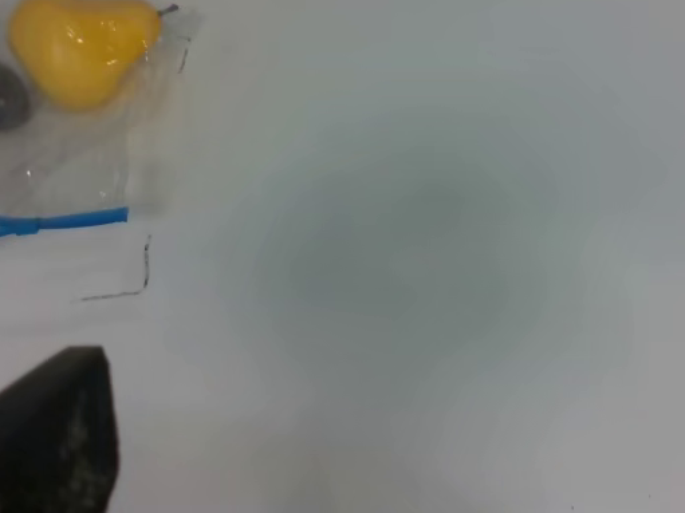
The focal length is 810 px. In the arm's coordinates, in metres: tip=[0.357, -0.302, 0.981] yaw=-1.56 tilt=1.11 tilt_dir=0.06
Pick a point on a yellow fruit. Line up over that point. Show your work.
Yellow fruit: at (77, 46)
Going straight down, the gripper lands: below the image
Error right in the image ≈ -0.210 m
Error up in the image ≈ 0.342 m
Image right, in the arm's axes = (cos(yaw), sin(yaw)) = (cos(-1.56), sin(-1.56)) = (0.011, -1.000)
Image up, in the arm's axes = (-sin(yaw), cos(yaw)) = (1.000, 0.011)
Move = error right * image right + error up * image up = -0.210 * (0.011, -1.000) + 0.342 * (1.000, 0.011) = (0.340, 0.214) m
Goal = tip + move = (0.357, -0.302) + (0.340, 0.214) = (0.697, -0.088) m
Distance to move = sqrt(0.340^2 + 0.214^2) = 0.402 m
Lined up before moving (within 0.02 m)? 0.402 >= 0.02, so no
